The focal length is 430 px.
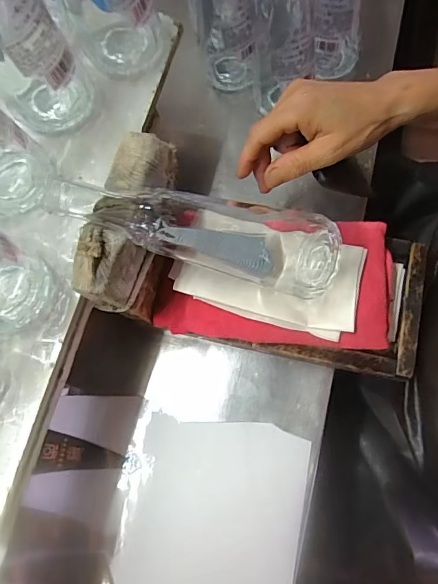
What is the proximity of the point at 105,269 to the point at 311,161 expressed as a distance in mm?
180

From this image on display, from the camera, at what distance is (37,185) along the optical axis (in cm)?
34.1

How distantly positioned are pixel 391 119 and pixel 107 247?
9.39 inches

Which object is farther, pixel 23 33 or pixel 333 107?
pixel 333 107

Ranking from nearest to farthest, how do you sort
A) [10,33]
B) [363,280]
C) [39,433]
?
[10,33], [39,433], [363,280]

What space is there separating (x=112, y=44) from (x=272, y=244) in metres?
0.224

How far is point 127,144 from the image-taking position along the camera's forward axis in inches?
12.30

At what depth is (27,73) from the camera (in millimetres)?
288

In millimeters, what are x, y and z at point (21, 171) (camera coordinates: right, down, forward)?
(-154, -95, 340)

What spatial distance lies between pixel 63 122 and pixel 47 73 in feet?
0.172

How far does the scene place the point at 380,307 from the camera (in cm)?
34.9

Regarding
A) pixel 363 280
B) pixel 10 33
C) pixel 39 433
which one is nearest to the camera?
pixel 10 33

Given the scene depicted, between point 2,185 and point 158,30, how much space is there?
181 mm

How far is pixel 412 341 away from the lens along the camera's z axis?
1.160ft

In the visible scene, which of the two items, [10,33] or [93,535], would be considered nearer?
[10,33]

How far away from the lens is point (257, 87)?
1.567ft

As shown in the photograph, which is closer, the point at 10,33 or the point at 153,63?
the point at 10,33

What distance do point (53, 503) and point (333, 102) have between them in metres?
0.406

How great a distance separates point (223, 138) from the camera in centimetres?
47.5

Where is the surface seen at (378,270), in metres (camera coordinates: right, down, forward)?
(0.134, -0.018, 0.357)

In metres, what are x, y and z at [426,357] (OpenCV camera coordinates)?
(0.170, 0.054, 0.348)

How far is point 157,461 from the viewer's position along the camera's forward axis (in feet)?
1.306

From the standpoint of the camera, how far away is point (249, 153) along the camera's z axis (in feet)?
1.159
